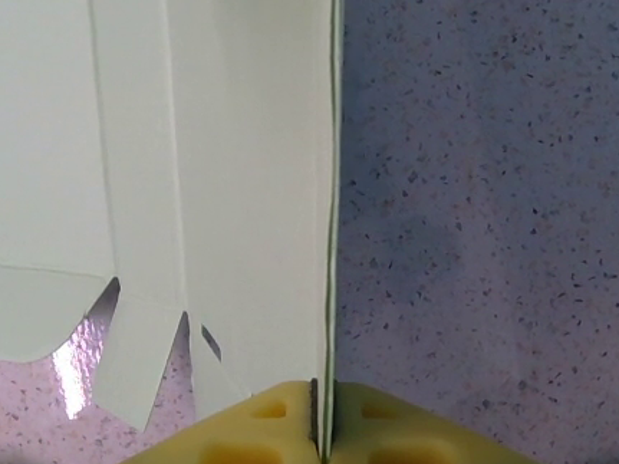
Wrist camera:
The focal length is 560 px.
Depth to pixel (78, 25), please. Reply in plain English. The camera sees pixel (78, 25) at a depth of 21.9 centimetres.
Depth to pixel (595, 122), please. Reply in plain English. The camera sees pixel (595, 122) at a depth of 22.8 centimetres.
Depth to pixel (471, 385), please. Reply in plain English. The camera sees pixel (471, 385) at a depth of 24.3 centimetres.
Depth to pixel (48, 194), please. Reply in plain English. The camera sees pixel (48, 194) at a depth of 23.4 centimetres.
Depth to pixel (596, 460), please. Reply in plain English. The camera sees pixel (596, 460) at a depth of 24.2 centimetres.
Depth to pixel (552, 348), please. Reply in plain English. The camera sees pixel (552, 348) at a depth of 23.9 centimetres.
